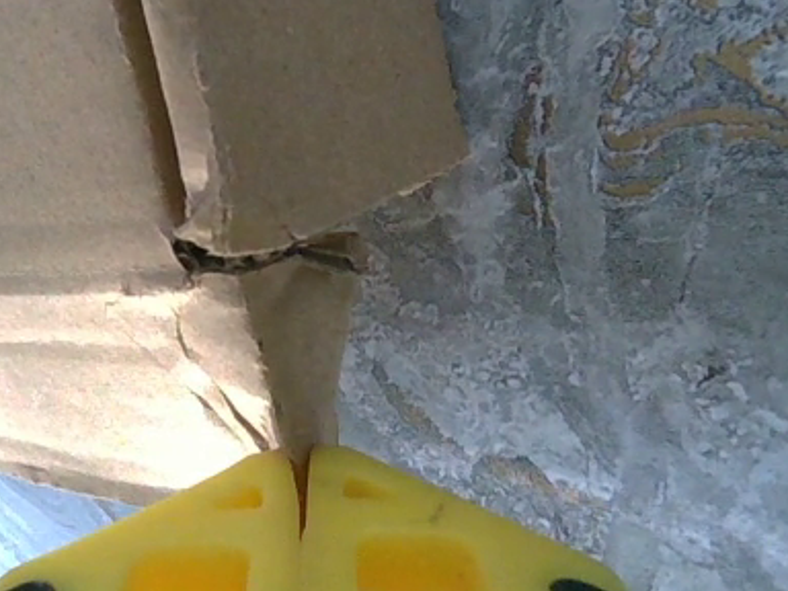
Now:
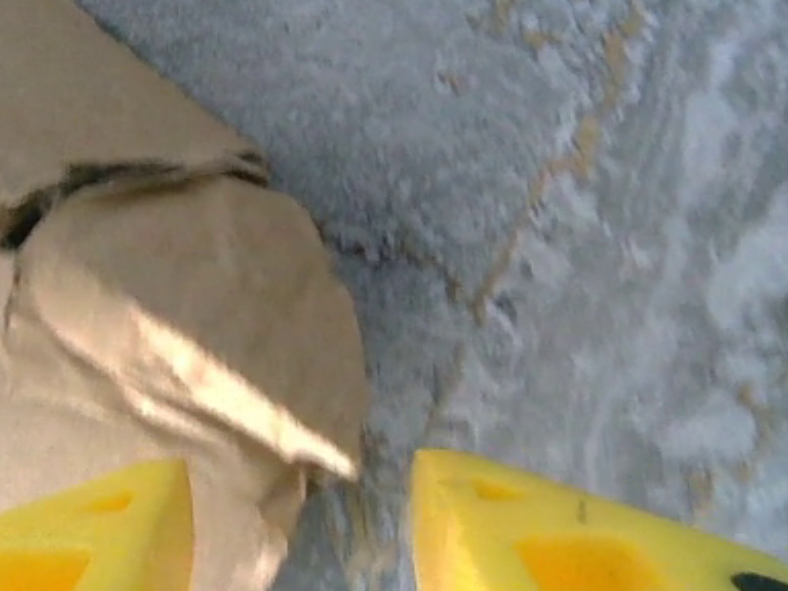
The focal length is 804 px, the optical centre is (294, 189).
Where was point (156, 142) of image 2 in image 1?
moved
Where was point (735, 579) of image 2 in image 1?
on the gripper
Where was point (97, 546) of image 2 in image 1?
on the gripper
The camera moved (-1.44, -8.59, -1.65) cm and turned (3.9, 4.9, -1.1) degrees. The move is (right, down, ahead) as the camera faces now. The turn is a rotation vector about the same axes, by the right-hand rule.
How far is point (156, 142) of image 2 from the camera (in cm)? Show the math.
Match in image 1: it moved, so can't triangulate
Depth ≈ 11.7 cm
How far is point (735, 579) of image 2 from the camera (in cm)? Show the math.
Match in image 1: it moves with the camera, so can't triangulate
Depth ≈ 6.3 cm
